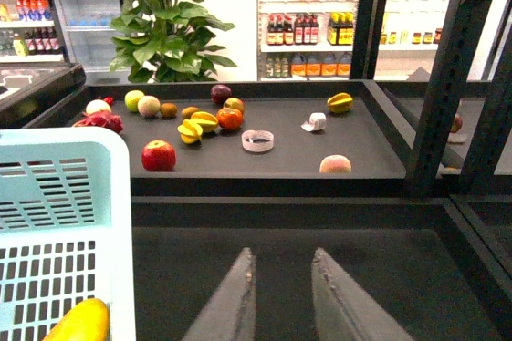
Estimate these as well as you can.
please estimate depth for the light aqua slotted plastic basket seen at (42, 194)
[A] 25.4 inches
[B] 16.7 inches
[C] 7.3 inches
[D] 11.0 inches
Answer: B
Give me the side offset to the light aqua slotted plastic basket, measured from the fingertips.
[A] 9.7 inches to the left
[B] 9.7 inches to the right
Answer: A
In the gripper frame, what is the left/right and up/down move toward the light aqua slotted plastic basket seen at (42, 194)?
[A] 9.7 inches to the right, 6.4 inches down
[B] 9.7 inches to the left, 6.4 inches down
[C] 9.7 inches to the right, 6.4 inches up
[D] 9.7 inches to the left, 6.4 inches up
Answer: B
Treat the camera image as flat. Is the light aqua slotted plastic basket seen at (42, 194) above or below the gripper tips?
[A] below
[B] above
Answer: B
